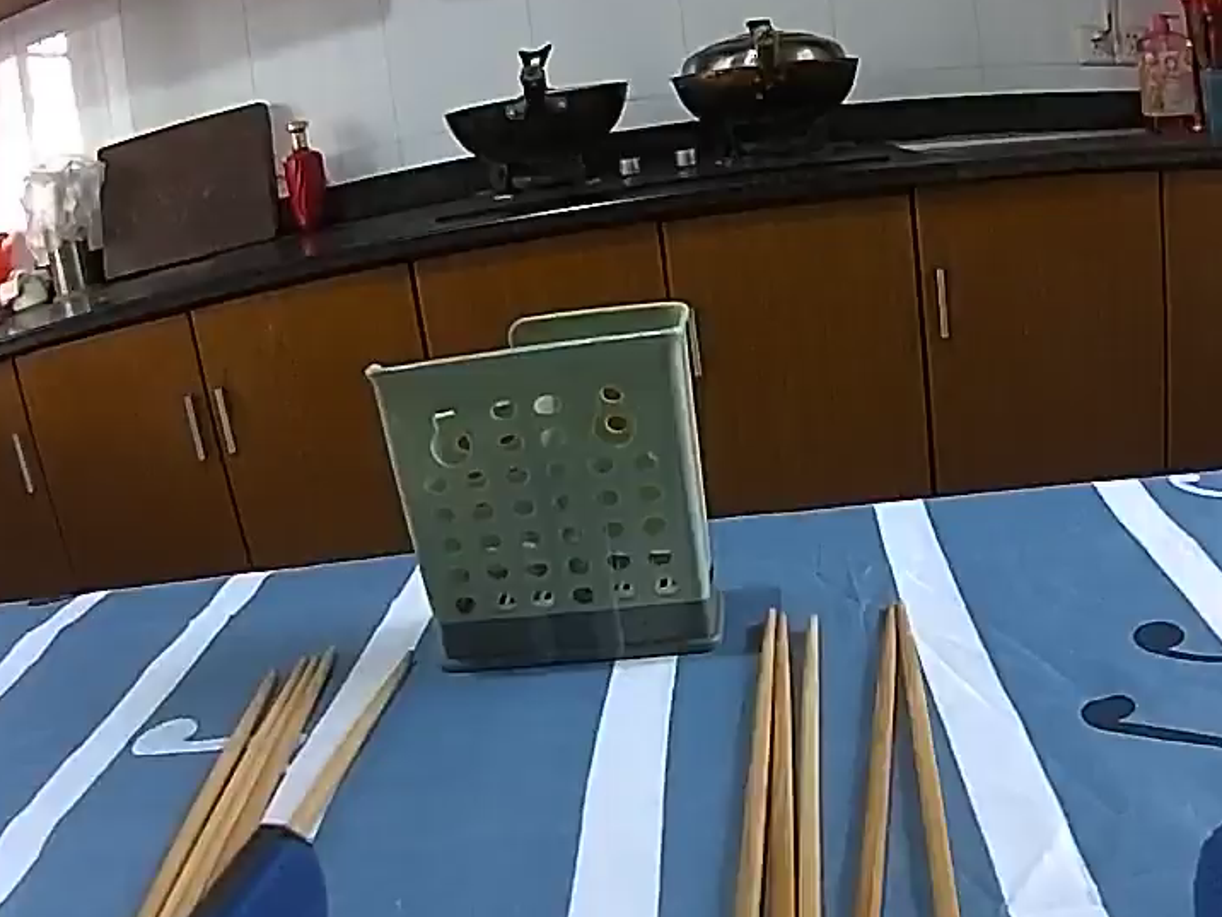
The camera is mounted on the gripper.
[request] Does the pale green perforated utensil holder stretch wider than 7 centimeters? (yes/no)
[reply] Yes
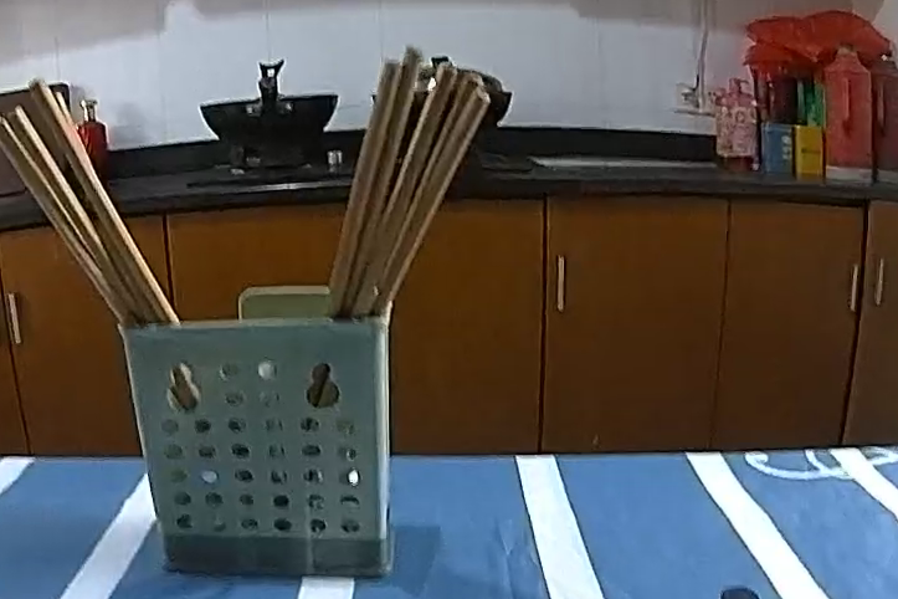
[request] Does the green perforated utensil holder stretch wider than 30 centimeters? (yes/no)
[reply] No
